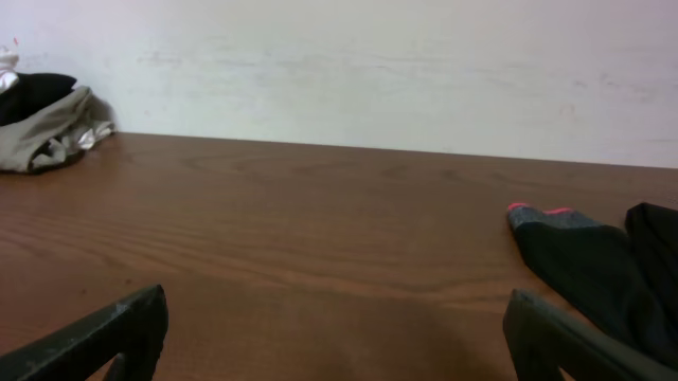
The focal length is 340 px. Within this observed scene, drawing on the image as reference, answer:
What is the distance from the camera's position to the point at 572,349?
0.069m

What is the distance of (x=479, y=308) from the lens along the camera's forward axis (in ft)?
1.019

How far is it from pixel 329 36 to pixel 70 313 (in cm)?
48.0

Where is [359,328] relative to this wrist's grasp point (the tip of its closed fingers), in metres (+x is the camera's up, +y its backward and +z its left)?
(-0.084, -0.197, -0.020)

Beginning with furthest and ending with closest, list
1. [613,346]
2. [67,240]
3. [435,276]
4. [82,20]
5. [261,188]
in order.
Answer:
[82,20] > [261,188] > [67,240] > [435,276] > [613,346]

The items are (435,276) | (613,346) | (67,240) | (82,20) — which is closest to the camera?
(613,346)

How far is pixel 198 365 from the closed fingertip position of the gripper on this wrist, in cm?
22.1

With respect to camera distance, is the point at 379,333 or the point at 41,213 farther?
the point at 41,213

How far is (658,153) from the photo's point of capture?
21.17 inches

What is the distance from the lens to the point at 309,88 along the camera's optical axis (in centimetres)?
58.3

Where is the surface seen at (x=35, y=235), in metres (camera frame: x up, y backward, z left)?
(-0.054, -0.397, 0.350)

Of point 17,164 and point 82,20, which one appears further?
point 82,20

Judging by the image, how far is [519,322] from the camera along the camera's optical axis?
0.088 meters

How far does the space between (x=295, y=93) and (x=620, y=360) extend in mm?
579

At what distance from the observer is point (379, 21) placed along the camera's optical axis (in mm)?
516

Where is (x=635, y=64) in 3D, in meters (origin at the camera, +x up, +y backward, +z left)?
(0.178, -0.485, -0.426)

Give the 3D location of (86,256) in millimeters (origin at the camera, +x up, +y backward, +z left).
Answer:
(-73, -367, 269)

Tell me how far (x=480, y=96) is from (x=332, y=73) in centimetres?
24.0

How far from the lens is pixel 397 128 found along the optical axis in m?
0.588

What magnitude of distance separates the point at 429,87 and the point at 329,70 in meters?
0.163

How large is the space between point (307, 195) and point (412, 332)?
9.69 inches

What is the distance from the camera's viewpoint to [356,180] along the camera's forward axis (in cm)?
51.8

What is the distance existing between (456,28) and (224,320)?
1.606ft

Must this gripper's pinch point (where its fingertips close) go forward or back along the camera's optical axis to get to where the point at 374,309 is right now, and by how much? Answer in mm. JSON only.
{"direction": "forward", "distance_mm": 214}

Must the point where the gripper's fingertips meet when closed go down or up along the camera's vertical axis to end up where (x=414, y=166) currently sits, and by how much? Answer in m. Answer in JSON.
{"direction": "up", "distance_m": 0.071}

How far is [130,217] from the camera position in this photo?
0.430 m
